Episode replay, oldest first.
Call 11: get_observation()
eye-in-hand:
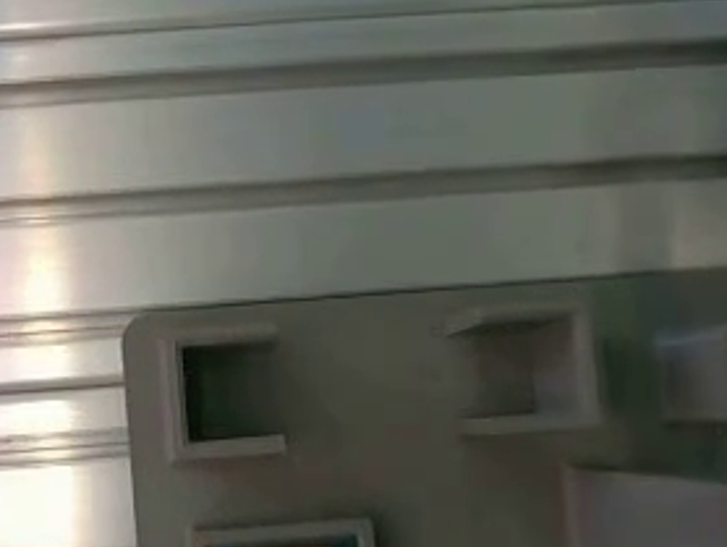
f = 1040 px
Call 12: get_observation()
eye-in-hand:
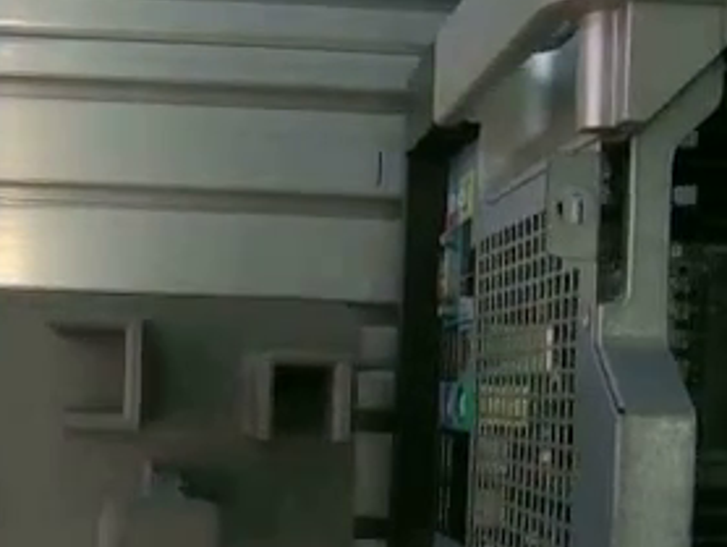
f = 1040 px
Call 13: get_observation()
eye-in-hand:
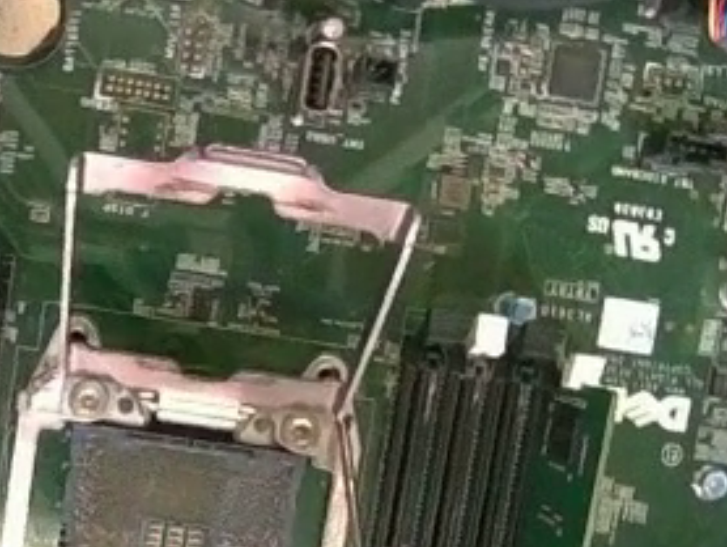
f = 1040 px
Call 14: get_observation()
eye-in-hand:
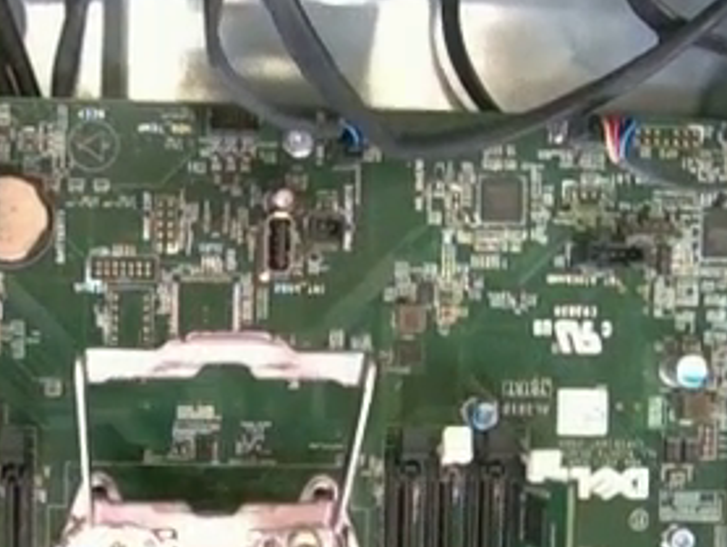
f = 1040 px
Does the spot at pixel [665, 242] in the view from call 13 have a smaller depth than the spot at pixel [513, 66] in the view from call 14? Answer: yes
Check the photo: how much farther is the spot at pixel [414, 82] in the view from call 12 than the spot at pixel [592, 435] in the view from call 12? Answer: 14.0 centimeters
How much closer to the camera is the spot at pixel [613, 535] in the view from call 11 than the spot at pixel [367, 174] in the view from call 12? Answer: 7.7 centimeters
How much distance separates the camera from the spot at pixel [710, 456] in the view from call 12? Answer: 38.8 centimeters
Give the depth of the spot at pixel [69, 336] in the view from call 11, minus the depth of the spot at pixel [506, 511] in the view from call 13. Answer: 9.8 centimeters
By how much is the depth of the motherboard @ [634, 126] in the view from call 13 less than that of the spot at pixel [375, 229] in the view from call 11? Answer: 10.9 centimeters
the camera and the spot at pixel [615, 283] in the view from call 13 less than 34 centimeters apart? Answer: yes
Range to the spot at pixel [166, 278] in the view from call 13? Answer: 22.5 centimeters
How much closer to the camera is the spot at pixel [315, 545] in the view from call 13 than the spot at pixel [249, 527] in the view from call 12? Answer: 13.8 centimeters
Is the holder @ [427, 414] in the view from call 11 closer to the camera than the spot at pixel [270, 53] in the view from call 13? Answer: no
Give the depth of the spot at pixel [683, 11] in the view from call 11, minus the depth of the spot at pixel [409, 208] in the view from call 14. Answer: 11.6 centimeters
